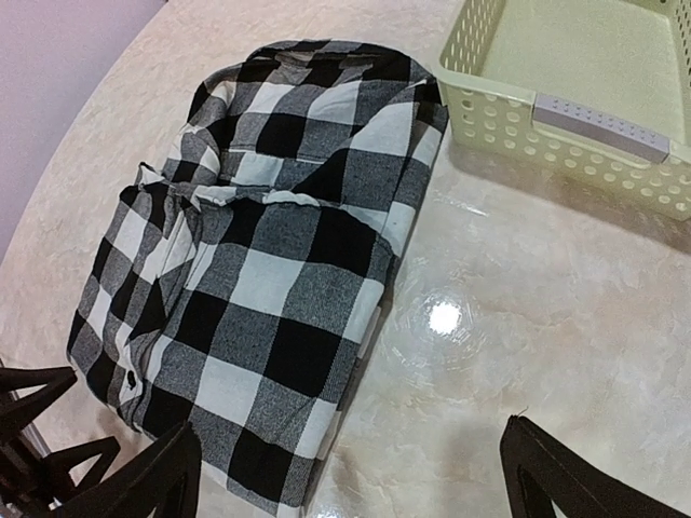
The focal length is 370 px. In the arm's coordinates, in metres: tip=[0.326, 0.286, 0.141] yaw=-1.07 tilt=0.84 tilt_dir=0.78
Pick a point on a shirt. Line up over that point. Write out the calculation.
Shirt: pixel (271, 281)
Where the gripper would land: (414, 415)
Error right in the picture ≈ -0.077 m
Error up in the picture ≈ 0.083 m
Picture right, in the arm's axes = (cos(yaw), sin(yaw)) = (cos(-1.07), sin(-1.07)) = (0.480, -0.877)
Picture up, in the arm's axes = (-sin(yaw), cos(yaw)) = (0.877, 0.480)
Move = error right × picture right + error up × picture up = -0.077 × (0.480, -0.877) + 0.083 × (0.877, 0.480) = (0.036, 0.107) m
Goal = tip + move = (0.326, 0.286) + (0.036, 0.107) = (0.362, 0.393) m
Distance to move = √(0.036² + 0.107²) = 0.113 m
Lined up to begin with (within 0.02 m)? 0.113 ≥ 0.02, so no
